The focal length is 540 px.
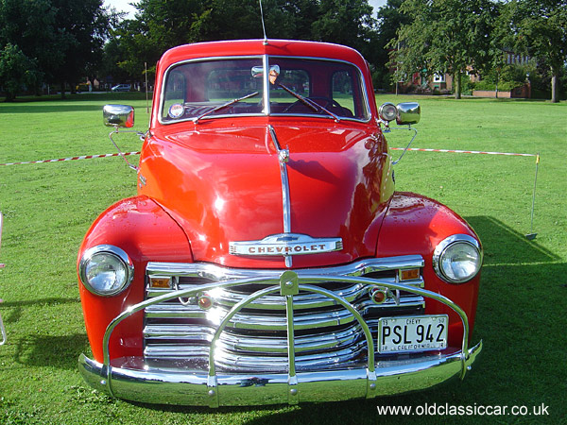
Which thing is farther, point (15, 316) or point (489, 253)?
point (489, 253)

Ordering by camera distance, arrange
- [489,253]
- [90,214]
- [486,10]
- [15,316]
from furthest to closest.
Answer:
[486,10] > [90,214] > [489,253] > [15,316]

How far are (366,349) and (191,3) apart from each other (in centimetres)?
5435

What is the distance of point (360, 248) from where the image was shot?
116 inches

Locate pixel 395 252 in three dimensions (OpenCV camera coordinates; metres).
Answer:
(0.61, 0.22, 2.99)

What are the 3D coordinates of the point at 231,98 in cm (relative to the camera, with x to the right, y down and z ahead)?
(-40, -89, 428)

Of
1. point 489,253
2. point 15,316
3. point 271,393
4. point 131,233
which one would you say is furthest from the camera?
point 489,253

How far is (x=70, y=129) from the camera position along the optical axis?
20.4 m

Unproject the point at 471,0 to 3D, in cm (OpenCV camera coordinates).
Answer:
(1563, -1768, 4541)

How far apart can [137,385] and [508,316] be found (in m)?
3.13

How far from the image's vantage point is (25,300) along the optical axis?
4820 millimetres

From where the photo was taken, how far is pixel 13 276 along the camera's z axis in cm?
541

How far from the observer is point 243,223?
9.46 ft

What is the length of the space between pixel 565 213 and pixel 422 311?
578 cm

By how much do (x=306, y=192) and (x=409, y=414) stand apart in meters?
1.46

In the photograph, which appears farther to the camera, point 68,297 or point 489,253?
point 489,253

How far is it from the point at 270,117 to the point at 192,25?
165 feet

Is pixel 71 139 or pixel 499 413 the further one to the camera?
pixel 71 139

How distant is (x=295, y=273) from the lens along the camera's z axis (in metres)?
2.46

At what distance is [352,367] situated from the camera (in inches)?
104

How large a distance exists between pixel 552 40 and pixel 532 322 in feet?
145

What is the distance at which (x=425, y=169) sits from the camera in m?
11.5

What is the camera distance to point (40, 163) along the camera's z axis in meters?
12.5
